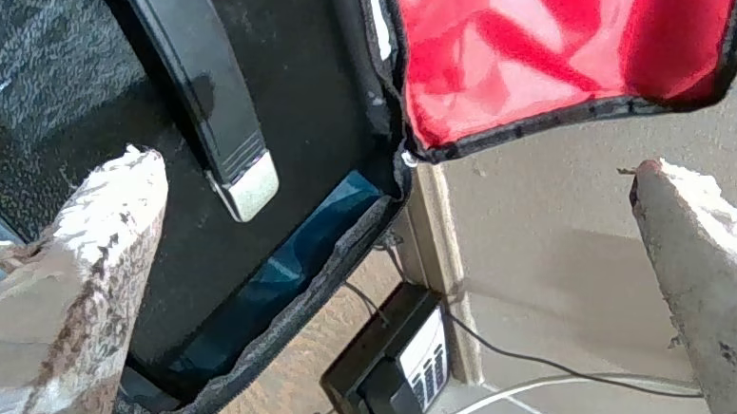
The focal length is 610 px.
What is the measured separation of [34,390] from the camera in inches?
2.59

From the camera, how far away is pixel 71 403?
0.245 ft

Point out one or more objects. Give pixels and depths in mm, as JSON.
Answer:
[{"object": "case", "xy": [26, 43], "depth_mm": 182}]

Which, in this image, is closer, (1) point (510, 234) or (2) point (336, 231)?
(2) point (336, 231)

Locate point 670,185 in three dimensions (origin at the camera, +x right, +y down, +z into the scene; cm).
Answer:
(5.4, -0.4, 11.1)

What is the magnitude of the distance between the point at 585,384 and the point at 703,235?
619 millimetres

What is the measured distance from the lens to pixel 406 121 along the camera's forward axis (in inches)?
13.54

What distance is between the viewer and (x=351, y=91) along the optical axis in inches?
12.37

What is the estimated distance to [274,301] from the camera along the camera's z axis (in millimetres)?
304

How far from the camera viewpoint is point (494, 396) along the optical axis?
81.2 cm

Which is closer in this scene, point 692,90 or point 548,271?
point 692,90

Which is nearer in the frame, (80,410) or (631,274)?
(80,410)

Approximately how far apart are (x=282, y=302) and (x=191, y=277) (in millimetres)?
56

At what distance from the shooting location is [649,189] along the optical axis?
0.117 m

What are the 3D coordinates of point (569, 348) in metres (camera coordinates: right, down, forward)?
(0.205, 0.146, 0.631)

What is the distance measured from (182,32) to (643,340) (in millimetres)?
484

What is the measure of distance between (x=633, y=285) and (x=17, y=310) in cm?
50.0

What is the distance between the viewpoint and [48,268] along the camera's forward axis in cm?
8.4
